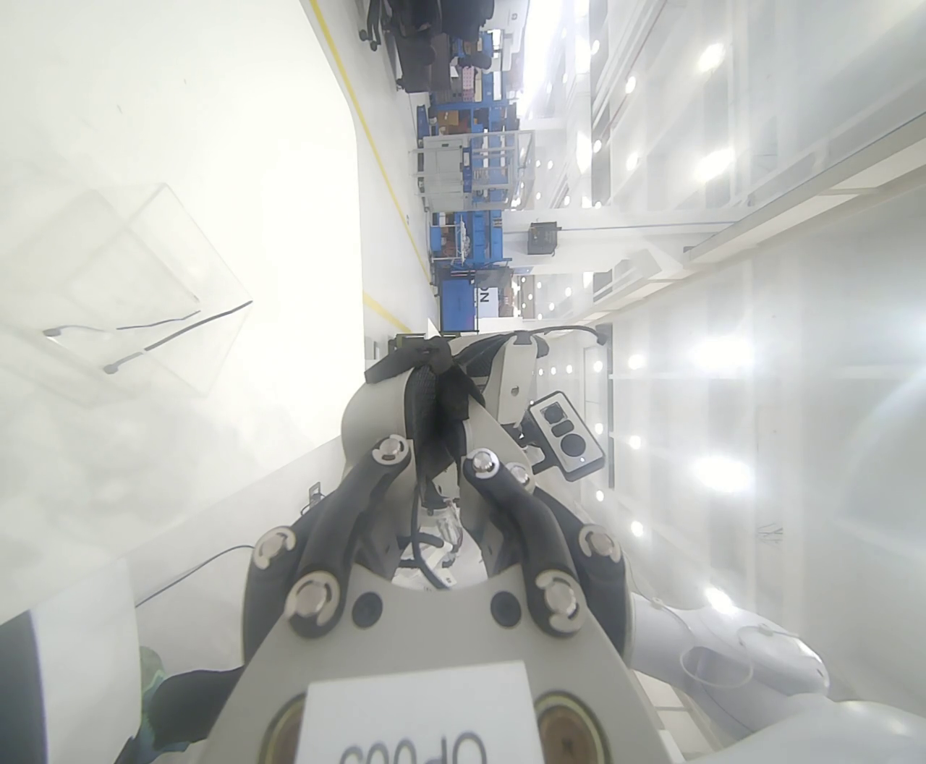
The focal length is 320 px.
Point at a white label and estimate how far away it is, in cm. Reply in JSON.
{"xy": [474, 715], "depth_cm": 4.8}
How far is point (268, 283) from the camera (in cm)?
34.3
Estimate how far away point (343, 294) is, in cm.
54.3
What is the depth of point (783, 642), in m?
0.38
